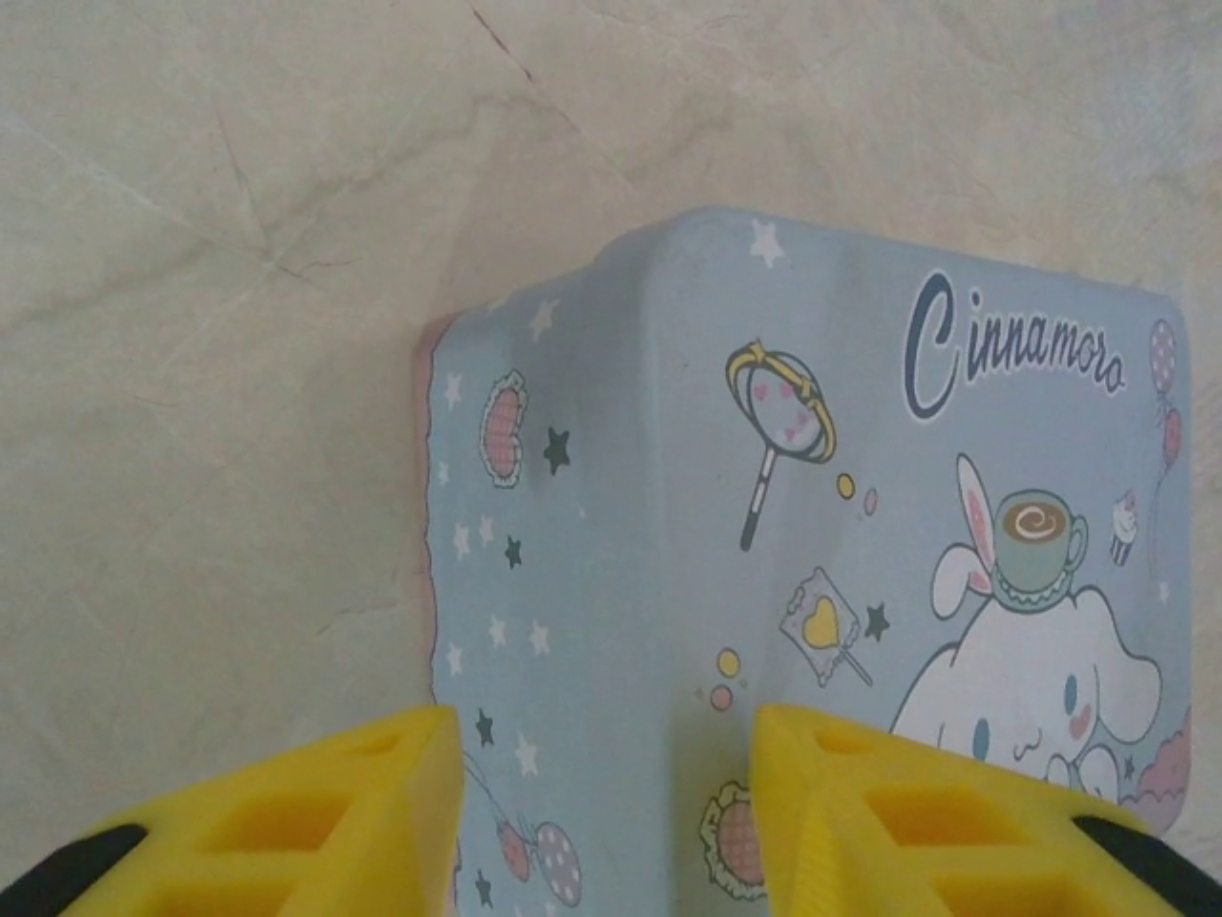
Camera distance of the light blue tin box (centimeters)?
about 8.8 centimeters

